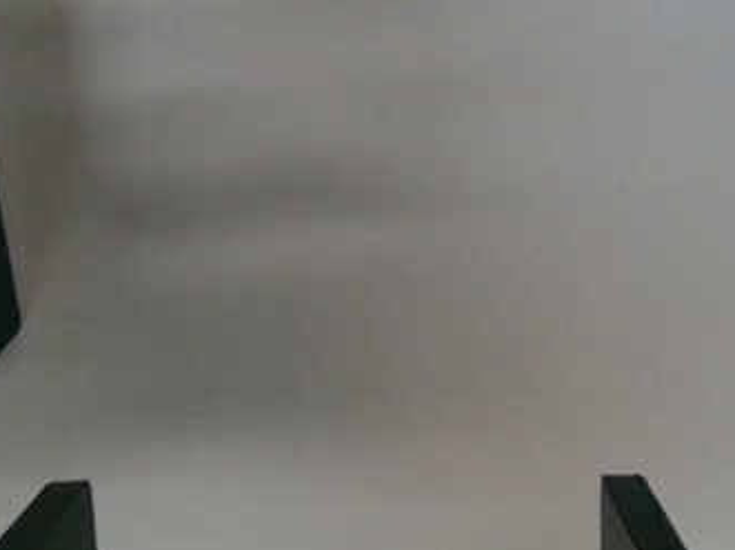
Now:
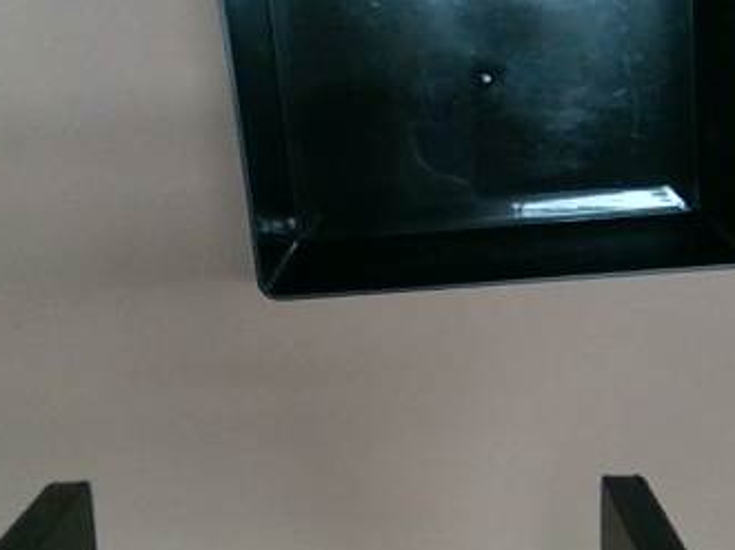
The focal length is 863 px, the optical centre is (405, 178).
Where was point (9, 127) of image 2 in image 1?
[120, 196]
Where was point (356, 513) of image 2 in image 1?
out of view
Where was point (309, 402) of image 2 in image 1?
[499, 509]
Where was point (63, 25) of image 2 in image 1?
[178, 70]
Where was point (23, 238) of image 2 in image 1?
[145, 324]
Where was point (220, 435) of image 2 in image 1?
[390, 544]
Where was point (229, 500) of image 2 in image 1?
out of view
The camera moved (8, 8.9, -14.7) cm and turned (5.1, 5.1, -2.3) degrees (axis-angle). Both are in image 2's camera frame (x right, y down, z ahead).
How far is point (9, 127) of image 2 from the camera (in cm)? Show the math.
In image 1: (120, 196)
Lens distortion: small
Corrected for the turn = (120, 196) rotated by (-5.1, -5.1, 2.3) degrees = (28, 262)
Disparity in y = 262 - 127 = 135 px
Pixels from centre = 262 - 178 = 84 px
Depth = (focal length * move down - pixels from centre * move ahead) / disparity = (863 * 8.9 - 84 * (-14.7)) / 135 = (7680.7 - (-1234.8)) / 135 = 8915.5 / 135 = 66.0 cm
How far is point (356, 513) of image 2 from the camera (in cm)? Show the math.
In image 1: out of view, so can't triangulate
Depth by eye ≈ 71.5 cm
